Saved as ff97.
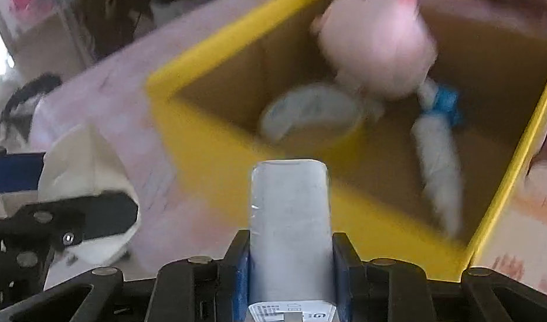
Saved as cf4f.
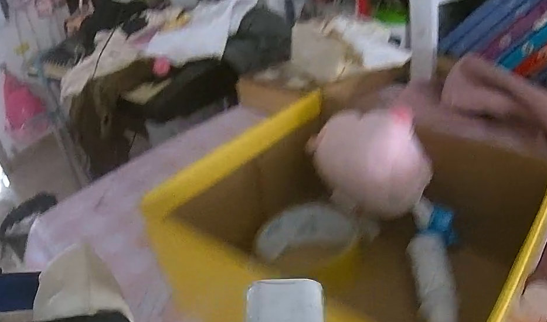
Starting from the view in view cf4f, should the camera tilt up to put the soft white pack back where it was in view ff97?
no
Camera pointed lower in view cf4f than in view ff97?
no
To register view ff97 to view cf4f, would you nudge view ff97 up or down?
down
